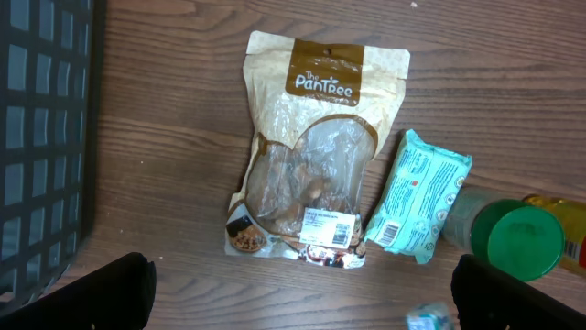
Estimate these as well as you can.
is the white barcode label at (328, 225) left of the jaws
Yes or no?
No

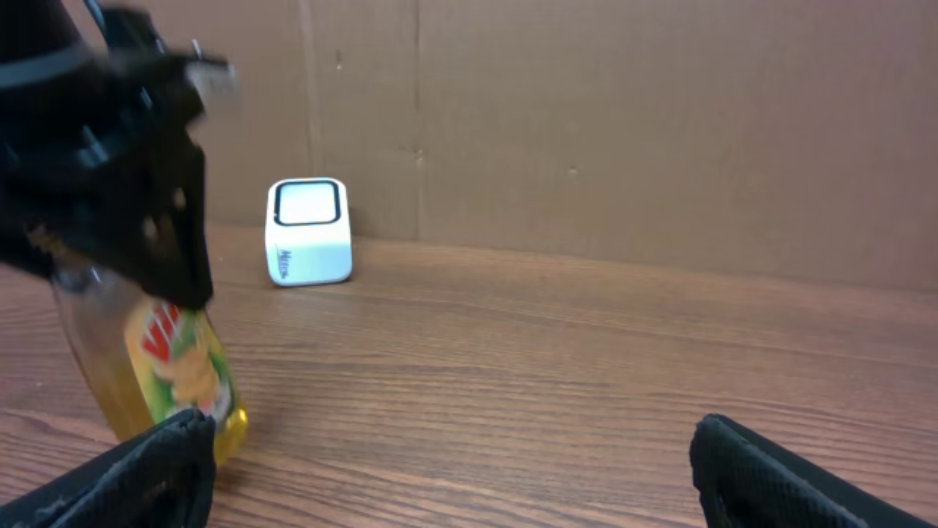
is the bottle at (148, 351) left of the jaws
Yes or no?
Yes

